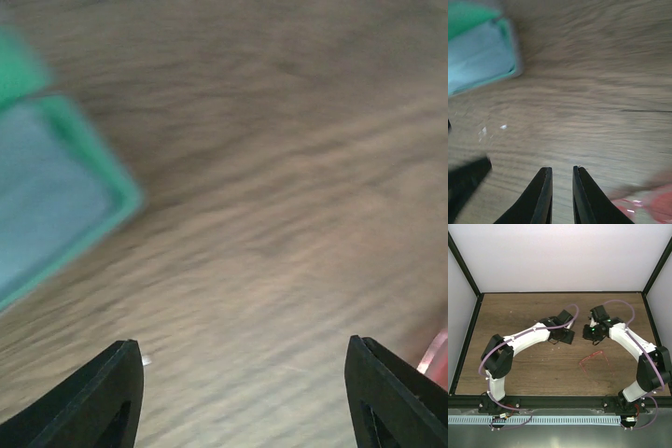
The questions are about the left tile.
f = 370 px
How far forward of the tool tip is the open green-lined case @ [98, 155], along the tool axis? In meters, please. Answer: 0.09 m
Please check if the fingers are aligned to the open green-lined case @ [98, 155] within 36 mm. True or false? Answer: False
